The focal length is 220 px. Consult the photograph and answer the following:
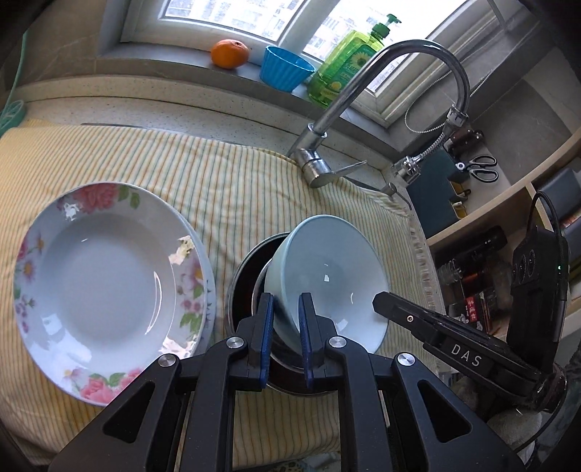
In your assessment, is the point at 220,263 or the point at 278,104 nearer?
the point at 220,263

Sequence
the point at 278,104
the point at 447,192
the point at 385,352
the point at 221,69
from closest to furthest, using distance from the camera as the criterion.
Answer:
the point at 385,352
the point at 221,69
the point at 278,104
the point at 447,192

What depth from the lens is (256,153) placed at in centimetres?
32.6

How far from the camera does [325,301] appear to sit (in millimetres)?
166

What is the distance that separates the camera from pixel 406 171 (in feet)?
1.161

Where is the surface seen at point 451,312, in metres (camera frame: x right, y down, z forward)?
(0.400, 0.171, 0.411)

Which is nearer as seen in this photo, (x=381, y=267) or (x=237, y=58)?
(x=381, y=267)

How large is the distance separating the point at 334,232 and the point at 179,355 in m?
0.148

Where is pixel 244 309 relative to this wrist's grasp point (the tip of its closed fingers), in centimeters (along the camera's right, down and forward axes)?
(-3.1, 1.6, 3.0)

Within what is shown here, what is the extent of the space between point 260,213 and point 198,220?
0.082 meters

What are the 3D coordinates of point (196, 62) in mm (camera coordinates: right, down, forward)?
(-172, -340, 298)

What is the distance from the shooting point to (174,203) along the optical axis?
0.737ft

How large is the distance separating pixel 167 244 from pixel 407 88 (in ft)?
2.412

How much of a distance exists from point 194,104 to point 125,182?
0.253m

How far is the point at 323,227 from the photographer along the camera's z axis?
6.38 inches

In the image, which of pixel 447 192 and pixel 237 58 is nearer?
pixel 237 58

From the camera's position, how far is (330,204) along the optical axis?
358 millimetres

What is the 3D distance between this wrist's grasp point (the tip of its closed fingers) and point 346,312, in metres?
0.067

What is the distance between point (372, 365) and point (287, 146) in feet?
1.447

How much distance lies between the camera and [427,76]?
16.29 inches

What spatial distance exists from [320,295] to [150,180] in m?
0.225

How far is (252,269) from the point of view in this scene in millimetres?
168

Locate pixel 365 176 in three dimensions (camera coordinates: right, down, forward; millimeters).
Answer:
(209, -171, 545)

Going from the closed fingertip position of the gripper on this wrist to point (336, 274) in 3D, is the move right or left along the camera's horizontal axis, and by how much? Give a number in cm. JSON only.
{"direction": "right", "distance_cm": 4.1}

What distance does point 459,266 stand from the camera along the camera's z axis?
1.464 ft

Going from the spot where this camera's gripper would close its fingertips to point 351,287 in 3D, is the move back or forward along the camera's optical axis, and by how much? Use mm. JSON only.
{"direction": "forward", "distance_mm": 46}

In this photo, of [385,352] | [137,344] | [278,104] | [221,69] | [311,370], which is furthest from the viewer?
[278,104]
